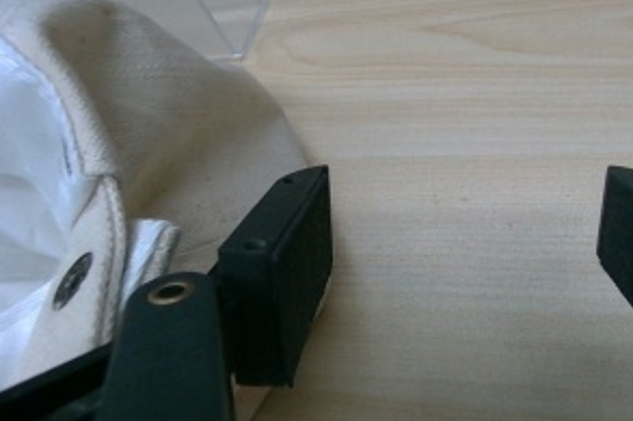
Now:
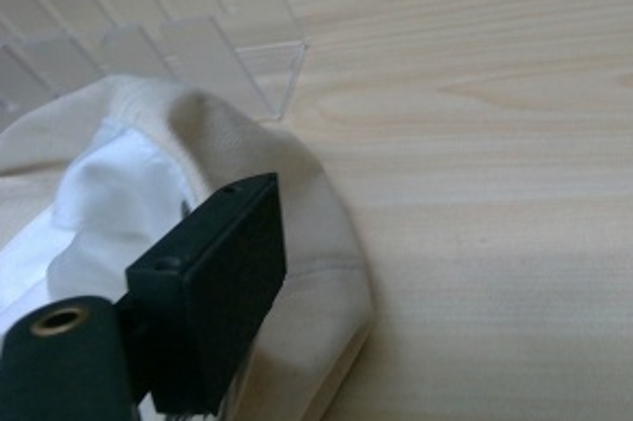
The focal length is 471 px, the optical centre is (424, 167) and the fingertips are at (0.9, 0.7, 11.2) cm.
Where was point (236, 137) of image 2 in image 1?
[158, 61]
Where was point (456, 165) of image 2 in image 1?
[439, 113]
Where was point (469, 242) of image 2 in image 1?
[448, 201]
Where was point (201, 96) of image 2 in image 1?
[112, 6]
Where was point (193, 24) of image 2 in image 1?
out of view
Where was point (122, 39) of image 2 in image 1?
out of view
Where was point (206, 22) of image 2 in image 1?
out of view
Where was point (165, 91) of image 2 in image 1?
out of view
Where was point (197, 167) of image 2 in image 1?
[77, 87]
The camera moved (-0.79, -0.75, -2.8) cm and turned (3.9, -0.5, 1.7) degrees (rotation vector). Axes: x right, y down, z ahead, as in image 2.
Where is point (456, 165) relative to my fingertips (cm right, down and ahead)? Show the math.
Match in image 1: (439, 113)
Lens distortion: small
Corrected for the turn = (439, 113) rotated by (-3.9, 0.5, -1.7) degrees = (442, 145)
Parallax in y = 145 - 165 = -20 px
Pixels from centre = 145 - 167 = -22 px
Depth = (focal length * move down - pixels from centre * move ahead) / parallax = (471 * (-0.75) - (-22) * (-2.8)) / (-20) = (-353.25 - 61.6) / (-20) = -414.85 / (-20) = 20.7 cm
Right of the camera = (x - centre x) * depth / focal length = (456 - 424) * 20.7 / 471 = 1.4 cm
Down from the camera = (y - centre y) * depth / focal length = (165 - 167) * 20.7 / 471 = -0.1 cm
Offset = (right, down, depth) - fingertips = (1.4, -0.1, 20.7) - (0.9, 0.7, 11.2) = (0.5, -0.8, 9.5) cm
Between the fingers? no
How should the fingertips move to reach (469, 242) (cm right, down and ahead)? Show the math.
Match in image 1: (448, 201)
Lens distortion: small
Corrected for the turn = (448, 201) rotated by (-3.9, 0.5, -1.7) degrees = (454, 233)
Parallax in x = 454 - 469 = -15 px
Pixels from centre = 454 - 424 = 30 px
Depth = (focal length * move right - pixels from centre * move ahead) / parallax = (471 * (-0.79) - 30 * (-2.8)) / (-15) = (-372.09 - (-84)) / (-15) = -288.09 / (-15) = 19.2 cm
Right of the camera = (x - centre x) * depth / focal length = (469 - 424) * 19.2 / 471 = 1.8 cm
Down from the camera = (y - centre y) * depth / focal length = (242 - 167) * 19.2 / 471 = 3.1 cm
Offset = (right, down, depth) - fingertips = (1.8, 3.1, 19.2) - (0.9, 0.7, 11.2) = (0.9, 2.4, 8.0) cm
Between the fingers? no
